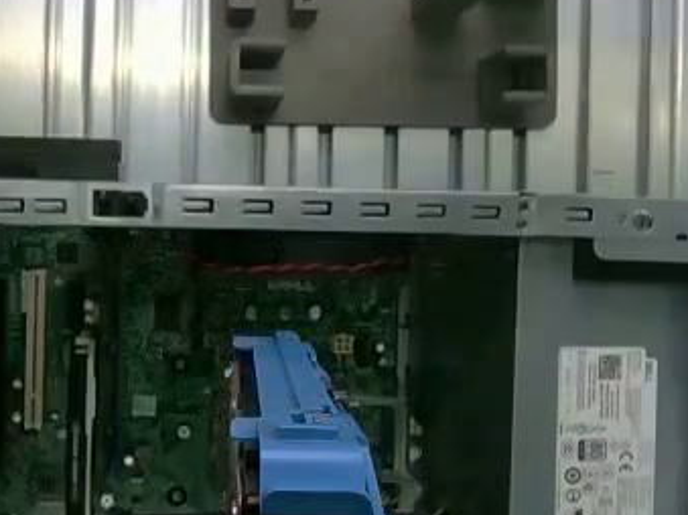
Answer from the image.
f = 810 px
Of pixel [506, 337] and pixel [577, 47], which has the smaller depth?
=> pixel [506, 337]
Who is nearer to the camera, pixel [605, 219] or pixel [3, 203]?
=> pixel [3, 203]
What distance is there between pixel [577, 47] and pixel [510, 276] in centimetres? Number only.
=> 22.8
